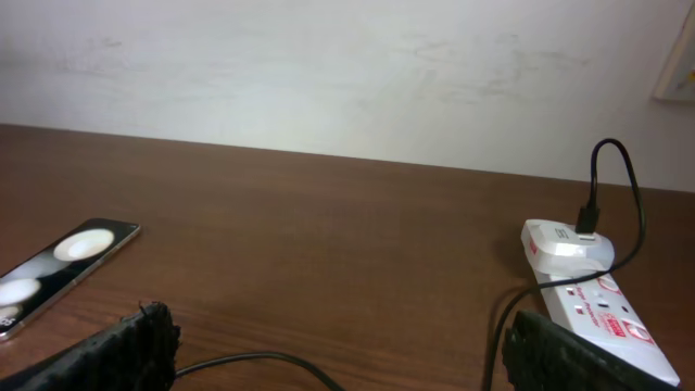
1. Determine whether the phone at [35, 284] is positioned to the right of the gripper in the frame.
a: No
b: Yes
a
2. fingertips to the phone at [35, 284], forward component along the tool axis only?
a: 20 cm
b: 6 cm
c: 36 cm
d: 11 cm
a
